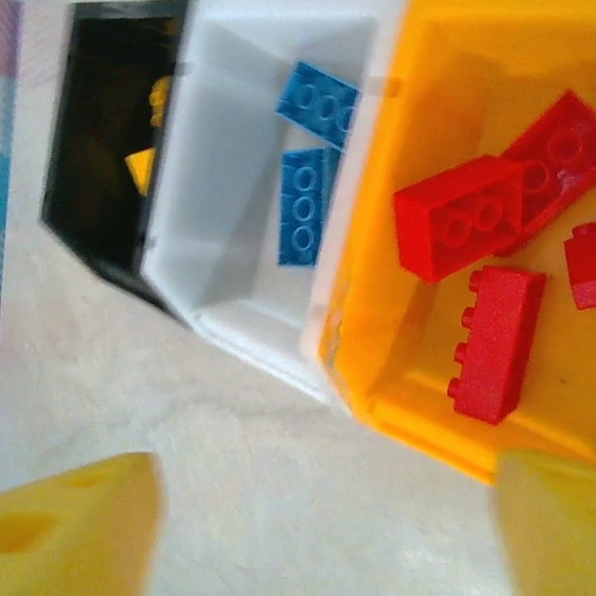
Prompt: If the arm on the image's left takes whichever of the two is further left, which does it take, the blue lego located at (316, 101) or the red lego located at (501, 318)? Return JSON.
Response: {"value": "the blue lego"}

Prompt: If you reflected this image in a mirror held along its bottom edge, would the reflection show the blue lego located at (316, 101) to the right or left of the red lego located at (501, 318)? Return JSON.
Response: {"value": "left"}

